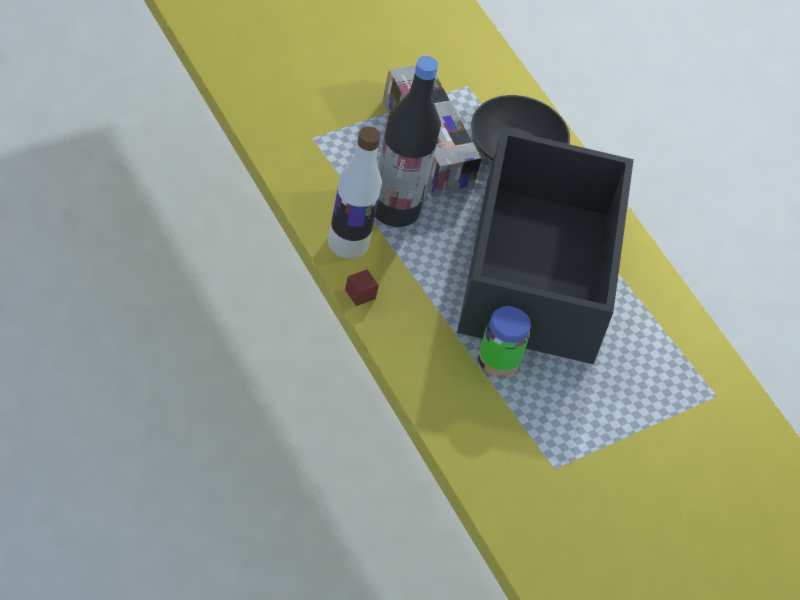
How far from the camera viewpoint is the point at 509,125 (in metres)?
3.020

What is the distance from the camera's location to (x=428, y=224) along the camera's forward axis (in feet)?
9.421

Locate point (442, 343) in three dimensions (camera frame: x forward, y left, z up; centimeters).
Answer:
(273.5, -6.0, -6.2)

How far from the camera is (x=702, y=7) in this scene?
13.784 ft

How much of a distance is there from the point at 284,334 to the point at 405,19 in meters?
0.650

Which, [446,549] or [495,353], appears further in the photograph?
[446,549]

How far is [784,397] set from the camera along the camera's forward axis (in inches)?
139.87

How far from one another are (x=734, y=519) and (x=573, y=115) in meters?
1.478

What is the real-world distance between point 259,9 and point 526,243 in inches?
24.03

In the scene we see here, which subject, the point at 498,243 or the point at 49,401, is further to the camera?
the point at 49,401

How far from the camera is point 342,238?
2.776 meters

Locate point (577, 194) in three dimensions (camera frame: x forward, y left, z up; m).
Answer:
(2.912, -0.267, 0.159)

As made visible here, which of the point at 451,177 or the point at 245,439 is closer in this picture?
the point at 451,177

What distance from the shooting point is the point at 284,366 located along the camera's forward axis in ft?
11.240

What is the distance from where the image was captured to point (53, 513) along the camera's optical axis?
10.394 ft

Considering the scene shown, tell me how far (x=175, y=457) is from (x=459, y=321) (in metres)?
0.734

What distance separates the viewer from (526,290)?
2661 mm
